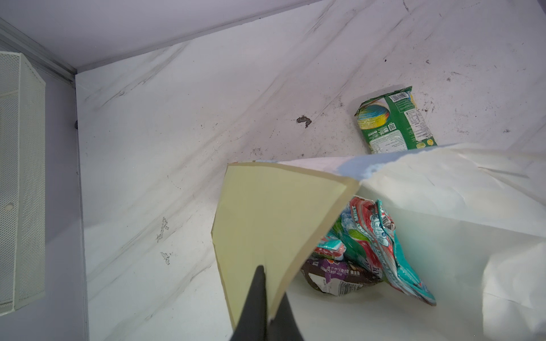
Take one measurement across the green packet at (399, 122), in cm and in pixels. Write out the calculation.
Physical size ≈ 11.7 cm
Edges: (363, 136), (422, 115)
Apparent size = sqrt((422 - 363)^2 + (136 - 115)^2) = 63 px
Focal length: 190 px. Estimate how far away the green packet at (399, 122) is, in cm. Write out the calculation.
Distance = focal length * physical size / apparent size = 190 * 11.7 / 63 = 35.3 cm
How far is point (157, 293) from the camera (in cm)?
38.5
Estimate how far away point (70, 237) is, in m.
0.400
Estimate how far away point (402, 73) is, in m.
0.428
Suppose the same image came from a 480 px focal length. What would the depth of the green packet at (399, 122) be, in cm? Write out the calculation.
Distance = focal length * physical size / apparent size = 480 * 11.7 / 63 = 89.1 cm
